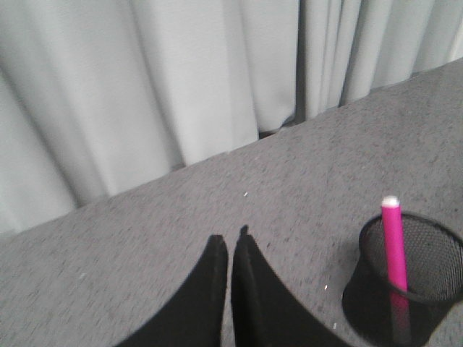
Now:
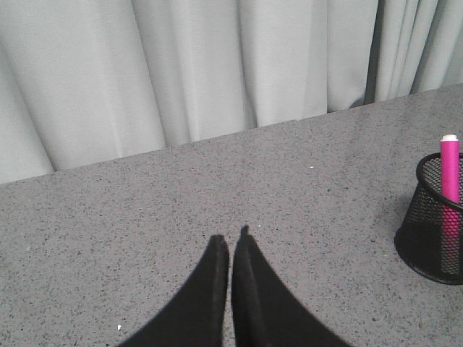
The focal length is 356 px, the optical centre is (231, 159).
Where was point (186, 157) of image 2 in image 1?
[102, 222]
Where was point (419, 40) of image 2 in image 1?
[344, 51]
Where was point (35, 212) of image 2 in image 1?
out of view
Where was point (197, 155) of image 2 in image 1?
[116, 216]
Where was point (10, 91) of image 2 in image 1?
out of view
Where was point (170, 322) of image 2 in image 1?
on the gripper
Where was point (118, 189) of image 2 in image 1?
[16, 283]
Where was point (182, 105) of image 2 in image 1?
[90, 159]
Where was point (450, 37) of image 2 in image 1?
[374, 46]
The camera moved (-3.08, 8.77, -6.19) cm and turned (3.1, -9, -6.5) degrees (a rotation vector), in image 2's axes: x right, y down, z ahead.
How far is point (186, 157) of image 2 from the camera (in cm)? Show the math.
Match in image 1: (102, 222)
Lens distortion: small
Corrected for the turn = (102, 222) rotated by (-3.1, 9, 6.5) degrees = (154, 227)
Parallax in y = 227 - 157 = 70 px
Pixels from centre = 227 - 159 = 68 px
Depth = (focal length * move down - pixels from centre * move ahead) / parallax = (356 * 8.77 - 68 * (-6.19)) / 70 = (3122.12 - (-420.92)) / 70 = 3543.04 / 70 = 50.6 cm
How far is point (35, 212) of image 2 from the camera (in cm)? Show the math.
Match in image 1: out of view, so can't triangulate
Depth ~ 43.0 cm
